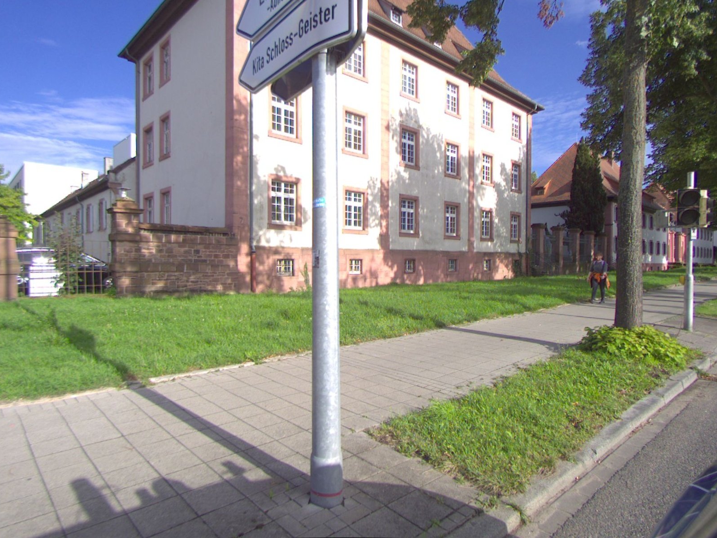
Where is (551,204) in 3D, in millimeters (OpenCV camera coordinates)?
(20509, -6645, 47873)

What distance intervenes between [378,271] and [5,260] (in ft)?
45.2

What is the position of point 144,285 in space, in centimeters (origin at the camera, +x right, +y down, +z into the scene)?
(-644, 47, 1323)

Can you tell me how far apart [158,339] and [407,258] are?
16437 millimetres

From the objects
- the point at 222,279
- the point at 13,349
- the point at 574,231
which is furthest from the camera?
the point at 574,231

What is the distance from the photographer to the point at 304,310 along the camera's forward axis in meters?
9.21

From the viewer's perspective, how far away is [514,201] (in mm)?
29641

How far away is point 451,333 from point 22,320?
7414mm

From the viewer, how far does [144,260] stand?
43.5ft

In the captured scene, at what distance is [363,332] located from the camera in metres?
7.93

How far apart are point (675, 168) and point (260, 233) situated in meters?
22.1

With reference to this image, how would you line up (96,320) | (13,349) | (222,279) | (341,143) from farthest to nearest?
(222,279) → (96,320) → (13,349) → (341,143)

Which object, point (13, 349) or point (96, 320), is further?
point (96, 320)

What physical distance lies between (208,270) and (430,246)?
12475 millimetres

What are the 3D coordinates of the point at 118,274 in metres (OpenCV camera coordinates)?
(-6.97, 0.16, 12.75)

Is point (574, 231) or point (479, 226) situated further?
point (574, 231)

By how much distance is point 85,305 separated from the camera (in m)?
10.1

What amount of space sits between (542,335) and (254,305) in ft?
19.7

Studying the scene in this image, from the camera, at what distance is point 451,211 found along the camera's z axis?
2496 centimetres

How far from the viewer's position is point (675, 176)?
23.8 m

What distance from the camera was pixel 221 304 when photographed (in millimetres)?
10206

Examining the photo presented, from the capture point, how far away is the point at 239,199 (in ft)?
51.0

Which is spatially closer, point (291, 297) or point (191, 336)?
point (191, 336)
